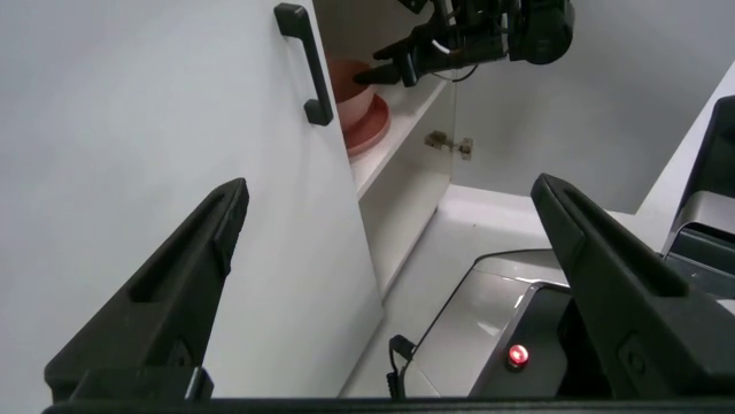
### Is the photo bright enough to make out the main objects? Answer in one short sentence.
Yes, the lighting is good enough to see the main objects clearly.

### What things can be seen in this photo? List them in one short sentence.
There is a white cabinet with an open door and a black handle, a pinkish bowl and plate on a shelf, a black robot arm, the camera's own gripper fingers, and a device with a glowing red button.

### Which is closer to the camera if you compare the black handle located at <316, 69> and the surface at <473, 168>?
The black handle located at <316, 69>

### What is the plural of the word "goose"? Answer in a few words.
The plural is "geese".

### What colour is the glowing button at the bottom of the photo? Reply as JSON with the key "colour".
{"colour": "red"}

